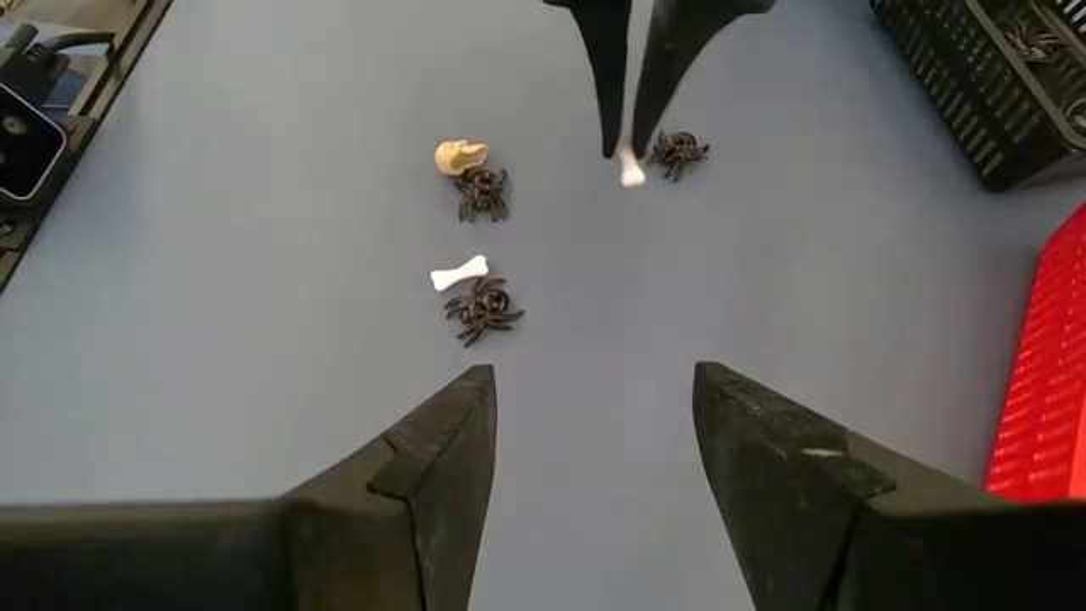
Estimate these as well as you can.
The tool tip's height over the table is 112 mm.
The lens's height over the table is 220 mm.
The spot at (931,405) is 0 mm above the table.
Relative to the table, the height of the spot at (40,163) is 17 mm.
